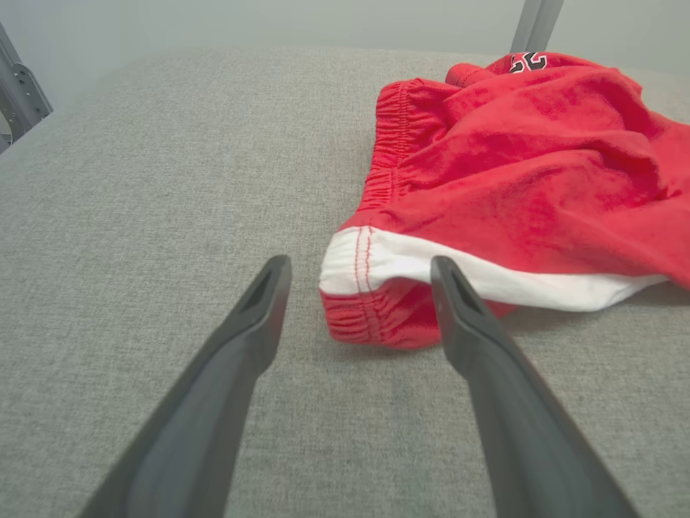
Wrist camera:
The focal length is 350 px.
Query: How far is the spot at pixel <93, 134> from me, looking through this camera? Give it in centimeters. Tell me briefly.
Result: Depth: 25.4 centimetres.
Query: what's the gap in depth from the spot at pixel <127, 237> to the spot at pixel <150, 114>
Give it in centimeters. Tell me briefly.
Result: Looks like 8.7 centimetres.
Query: Find the distance between the spot at pixel <182, 352> and the camera. Give it in centimeters. Tell me briefly.
Result: Maybe 14.6 centimetres.
Query: how far away is the spot at pixel <529, 285> from the camera in this shot
Give it in centimeters. Tell me briefly.
Result: Around 12.6 centimetres.
Query: Depth-wise, the spot at pixel <332, 137> or the spot at pixel <412, 470>: which comes first? Answer in a sentence.
Result: The spot at pixel <412, 470> is the nearer one.
